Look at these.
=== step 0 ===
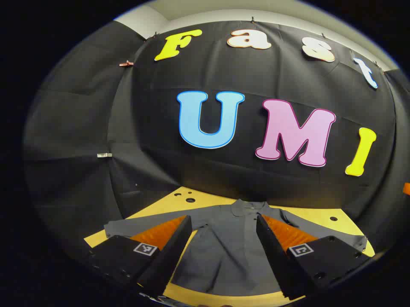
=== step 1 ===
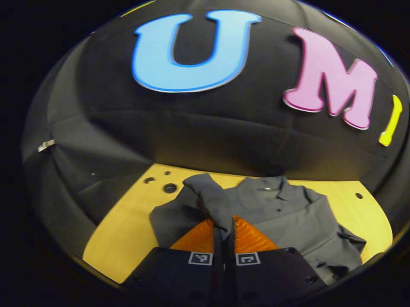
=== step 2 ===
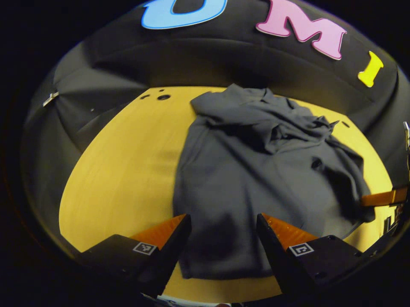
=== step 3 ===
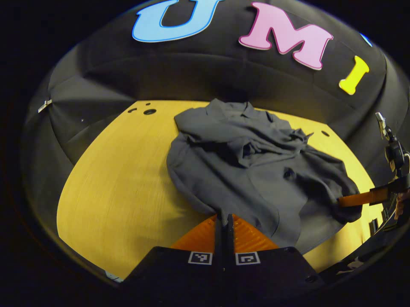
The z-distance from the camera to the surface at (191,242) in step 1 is 8.7 cm.
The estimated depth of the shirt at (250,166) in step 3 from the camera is 28.8 cm.
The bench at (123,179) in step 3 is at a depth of 26.9 cm.
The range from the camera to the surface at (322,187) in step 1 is 39.6 cm.
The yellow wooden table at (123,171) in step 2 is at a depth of 24.0 cm.
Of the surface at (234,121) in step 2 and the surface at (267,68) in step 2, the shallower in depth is the surface at (234,121) in step 2.
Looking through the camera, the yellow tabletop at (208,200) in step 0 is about 70.0 cm away.
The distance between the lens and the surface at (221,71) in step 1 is 25.4 cm.
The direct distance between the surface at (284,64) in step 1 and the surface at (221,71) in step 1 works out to 15.0 cm.
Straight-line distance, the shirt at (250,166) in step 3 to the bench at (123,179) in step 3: 29.3 cm.
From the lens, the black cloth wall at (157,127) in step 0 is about 78.1 cm away.
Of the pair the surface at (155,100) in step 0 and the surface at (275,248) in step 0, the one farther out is the surface at (155,100) in step 0.
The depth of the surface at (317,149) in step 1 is 33.0 cm.
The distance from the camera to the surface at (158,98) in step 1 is 31.9 cm.
